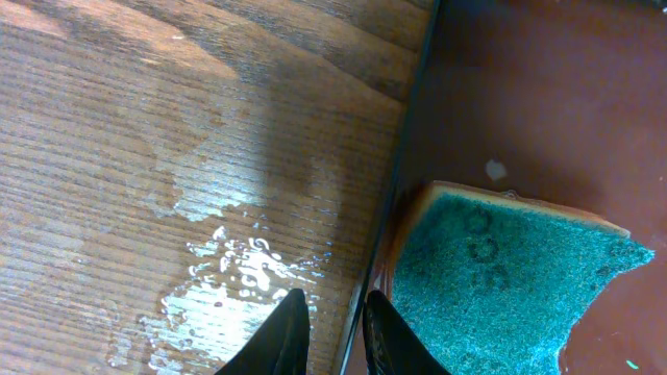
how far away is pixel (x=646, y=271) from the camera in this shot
14cm
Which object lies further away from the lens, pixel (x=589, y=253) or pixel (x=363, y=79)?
pixel (x=363, y=79)
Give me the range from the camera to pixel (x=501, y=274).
10cm
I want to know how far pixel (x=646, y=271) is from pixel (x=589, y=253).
6cm
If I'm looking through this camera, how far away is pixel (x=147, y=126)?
12cm
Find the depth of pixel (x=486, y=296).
10cm
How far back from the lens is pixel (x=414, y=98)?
12cm
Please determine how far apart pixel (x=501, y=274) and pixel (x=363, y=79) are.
8cm
